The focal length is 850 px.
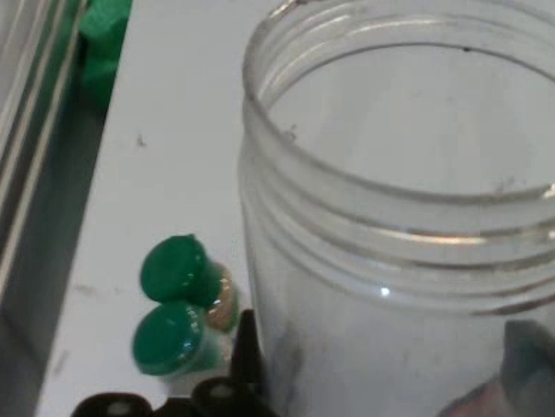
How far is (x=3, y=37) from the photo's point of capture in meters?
0.882

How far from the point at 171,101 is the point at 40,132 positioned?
211 millimetres

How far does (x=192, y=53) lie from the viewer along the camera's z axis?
0.686 m

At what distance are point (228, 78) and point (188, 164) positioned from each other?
0.268 ft

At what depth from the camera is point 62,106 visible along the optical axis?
0.863 meters

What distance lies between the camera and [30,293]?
0.841 meters

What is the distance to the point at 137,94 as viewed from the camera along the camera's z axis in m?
0.689

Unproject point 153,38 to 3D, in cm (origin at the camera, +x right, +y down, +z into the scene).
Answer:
(-10.6, -14.5, 72.6)

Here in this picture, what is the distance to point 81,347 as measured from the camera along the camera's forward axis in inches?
21.58

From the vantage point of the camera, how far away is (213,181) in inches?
23.07

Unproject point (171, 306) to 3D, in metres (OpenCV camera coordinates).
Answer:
(-0.049, 0.045, 0.393)

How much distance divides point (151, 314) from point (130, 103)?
32.5cm

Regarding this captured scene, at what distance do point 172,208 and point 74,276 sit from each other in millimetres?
84

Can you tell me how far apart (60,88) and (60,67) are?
0.026 metres

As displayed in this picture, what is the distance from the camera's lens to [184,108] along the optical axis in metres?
0.650

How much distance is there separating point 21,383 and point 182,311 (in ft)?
1.568

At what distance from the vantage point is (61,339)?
0.560m

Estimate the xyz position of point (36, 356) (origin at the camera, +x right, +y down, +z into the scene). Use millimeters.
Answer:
(-238, 147, 835)
